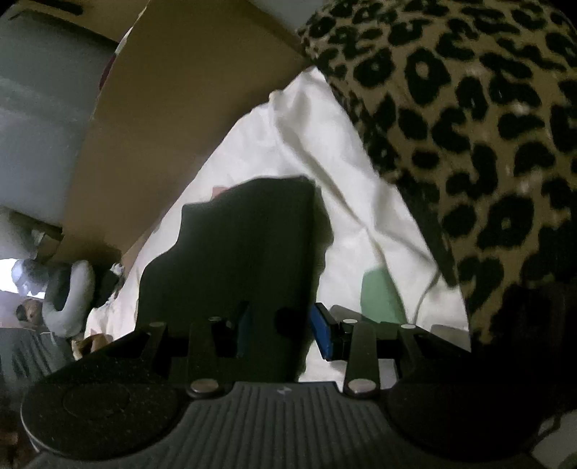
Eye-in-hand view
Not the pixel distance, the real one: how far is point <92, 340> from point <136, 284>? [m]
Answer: 0.270
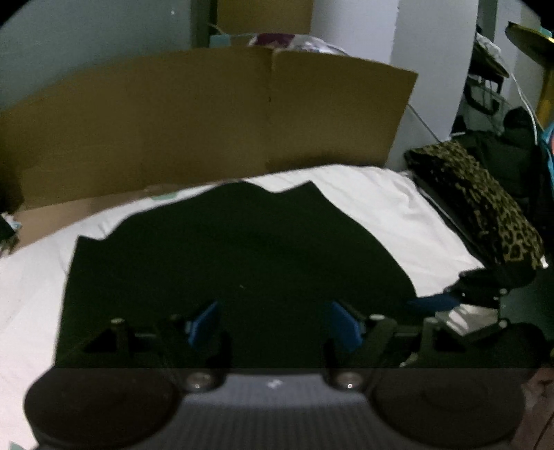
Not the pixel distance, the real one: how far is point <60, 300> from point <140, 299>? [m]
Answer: 0.111
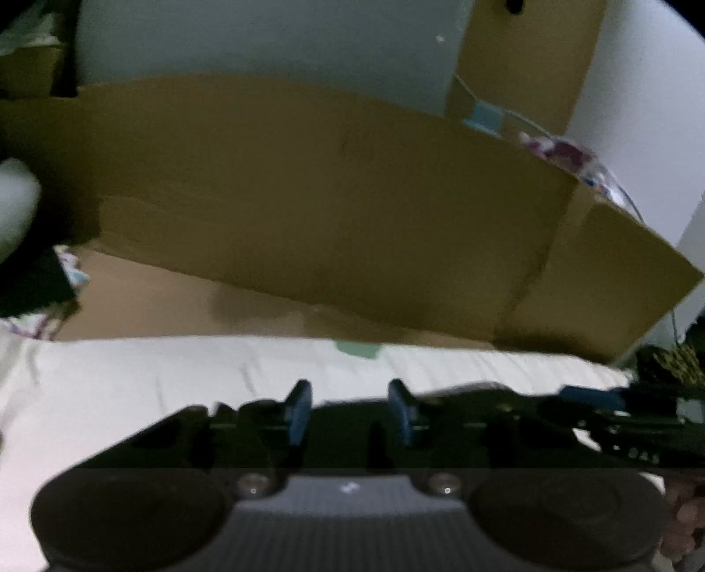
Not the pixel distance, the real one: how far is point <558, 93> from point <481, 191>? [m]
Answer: 0.397
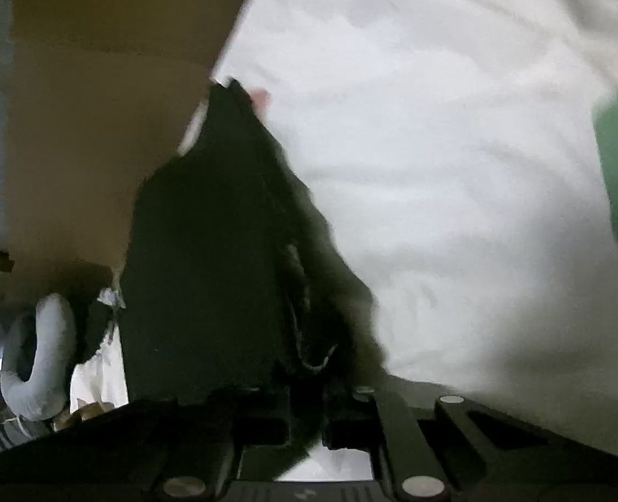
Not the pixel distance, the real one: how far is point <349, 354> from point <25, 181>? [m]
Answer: 0.512
